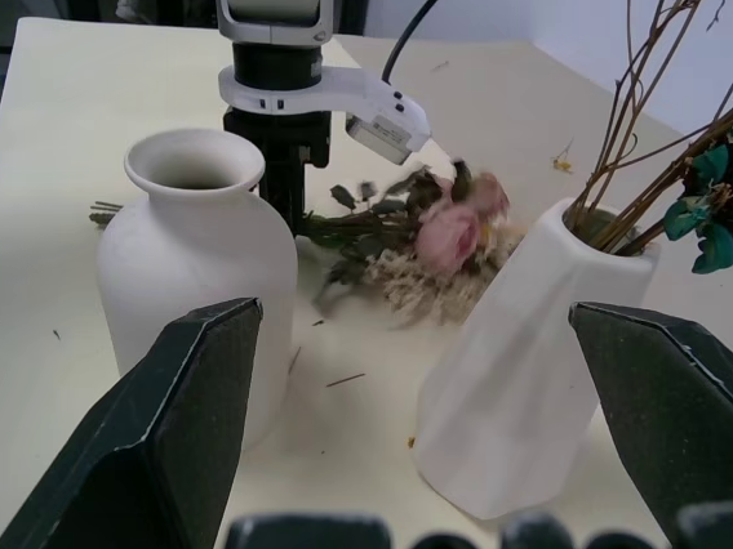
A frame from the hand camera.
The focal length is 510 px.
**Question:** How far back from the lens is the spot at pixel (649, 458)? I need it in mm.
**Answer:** 77 millimetres

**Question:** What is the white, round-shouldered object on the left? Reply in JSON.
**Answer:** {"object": "vase"}

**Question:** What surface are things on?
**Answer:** They are on a pale, cream-coloured tabletop with a few bits of plant debris.

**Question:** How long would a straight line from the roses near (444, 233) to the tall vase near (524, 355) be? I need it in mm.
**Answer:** 154 millimetres

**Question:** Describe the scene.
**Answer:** Two white vases are in view between dark gripper fingers, and the faceted one on the right is tilted and holds dry stems with teal leaves. A bunch of dried flowers with pink blooms lies behind them. Part of a white and black robot arm is visible at the top.

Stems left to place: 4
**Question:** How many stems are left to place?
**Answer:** There are 4 stems left to place.

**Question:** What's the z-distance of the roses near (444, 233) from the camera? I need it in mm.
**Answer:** 333 millimetres

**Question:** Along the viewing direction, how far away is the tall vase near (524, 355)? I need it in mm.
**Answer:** 190 millimetres

